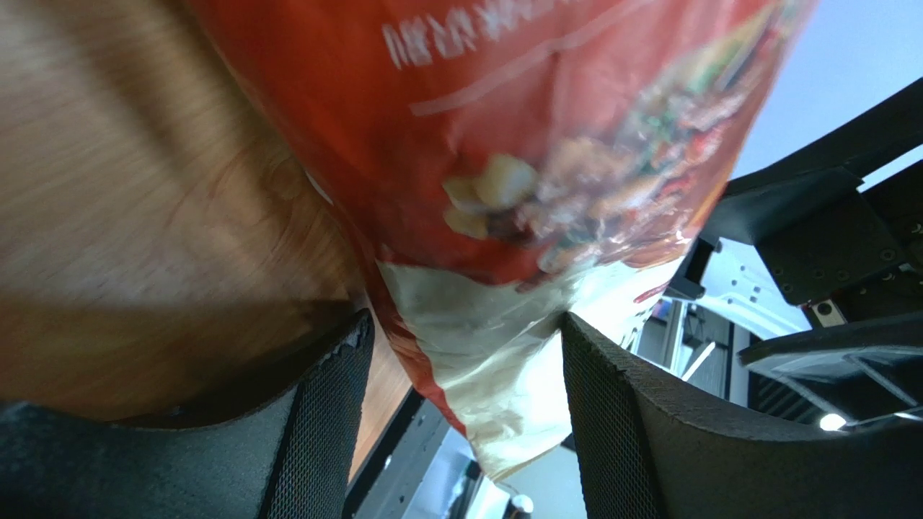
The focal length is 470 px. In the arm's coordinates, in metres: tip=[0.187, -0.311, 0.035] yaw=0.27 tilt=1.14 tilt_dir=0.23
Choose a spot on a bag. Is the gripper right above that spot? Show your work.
Bag: at (514, 130)
Where the gripper would land: (465, 323)
Error right in the image: about -0.007 m (as if seen from straight overhead; perspective puts the point's pixel right of the landing spot)
Error up in the image: about 0.082 m
Image right, in the arm's axes = (cos(yaw), sin(yaw)) = (cos(0.27), sin(0.27)) = (0.964, 0.267)
Image up, in the arm's axes = (-sin(yaw), cos(yaw)) = (-0.267, 0.964)
Move = error right * image right + error up * image up = -0.007 * (0.964, 0.267) + 0.082 * (-0.267, 0.964) = (-0.029, 0.077) m
New position = tip + move = (0.187, -0.311) + (-0.029, 0.077) = (0.158, -0.234) m
Distance to move = sqrt((-0.029)^2 + 0.077^2) = 0.082 m
Lined up (within 0.02 m)? 0.082 >= 0.02, so no
